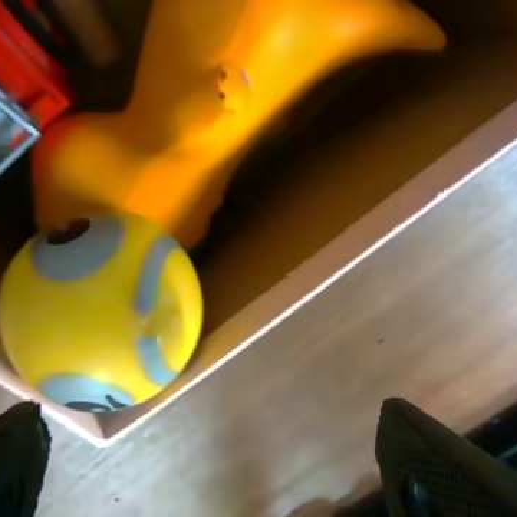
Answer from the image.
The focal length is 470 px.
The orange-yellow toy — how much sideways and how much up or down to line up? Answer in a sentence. Before approaching the orange-yellow toy, the arm must first move 0.0 cm right and 5.0 cm up.
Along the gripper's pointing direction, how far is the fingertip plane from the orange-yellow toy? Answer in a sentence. Ignoring sideways offset, the orange-yellow toy is ahead of the fingertips along the approach axis by 7.0 cm.
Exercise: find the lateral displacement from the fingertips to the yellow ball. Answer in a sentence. Seen from the wrist camera, the yellow ball is offset from the fingertips by 2.8 cm left.
